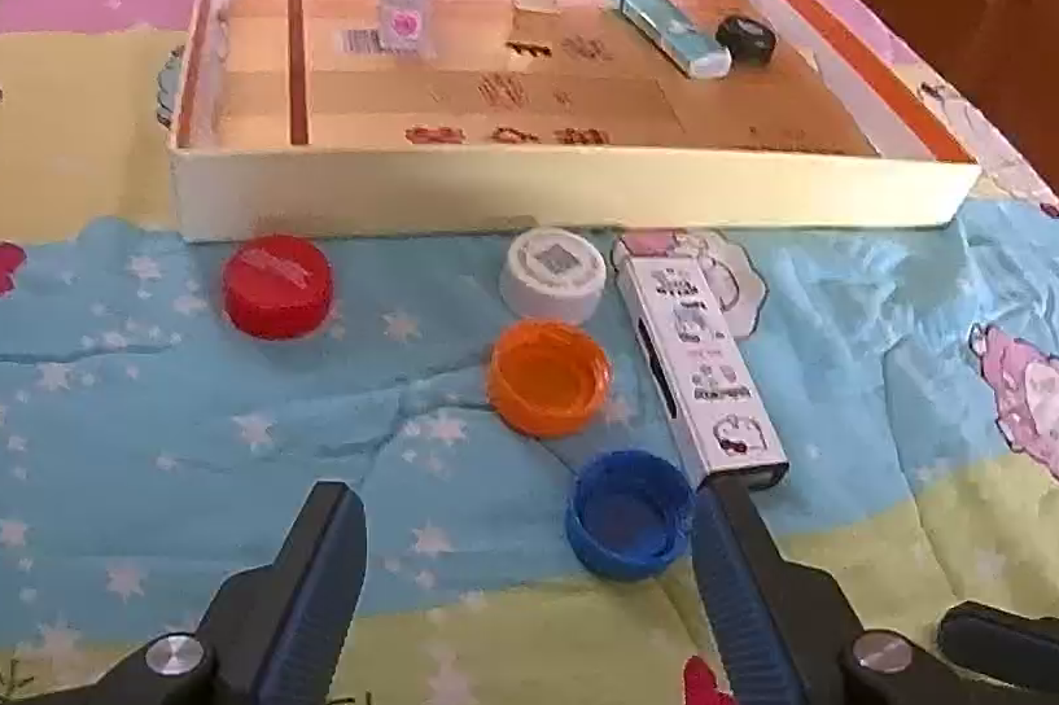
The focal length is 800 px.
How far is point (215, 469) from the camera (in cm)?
17.0
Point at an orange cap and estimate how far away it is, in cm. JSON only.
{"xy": [545, 379], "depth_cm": 20.3}
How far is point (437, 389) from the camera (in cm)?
20.3
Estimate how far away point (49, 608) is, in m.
0.135
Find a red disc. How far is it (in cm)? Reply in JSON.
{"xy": [279, 279], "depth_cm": 20.2}
